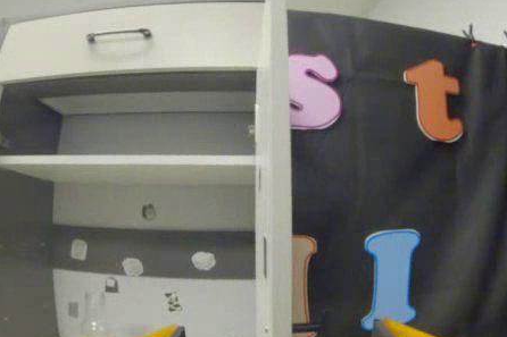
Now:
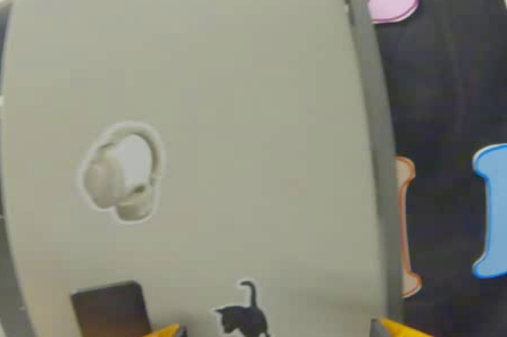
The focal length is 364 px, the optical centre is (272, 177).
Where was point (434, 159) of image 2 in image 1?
[329, 240]
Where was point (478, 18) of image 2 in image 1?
[388, 127]
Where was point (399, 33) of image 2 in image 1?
[320, 138]
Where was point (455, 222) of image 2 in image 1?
[346, 288]
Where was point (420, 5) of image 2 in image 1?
[341, 115]
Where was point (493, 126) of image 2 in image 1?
[385, 216]
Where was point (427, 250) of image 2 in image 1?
[323, 306]
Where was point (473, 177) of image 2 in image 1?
[364, 255]
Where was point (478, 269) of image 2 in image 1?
[365, 323]
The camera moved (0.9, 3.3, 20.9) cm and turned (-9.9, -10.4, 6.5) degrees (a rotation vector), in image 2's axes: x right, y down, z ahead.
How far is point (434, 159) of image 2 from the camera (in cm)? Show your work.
In image 1: (329, 240)
Lens distortion: too large to triangulate
Estimated depth ≈ 64.9 cm
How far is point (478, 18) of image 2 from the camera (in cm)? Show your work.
In image 1: (388, 127)
Lens distortion: too large to triangulate
Estimated depth ≈ 61.9 cm
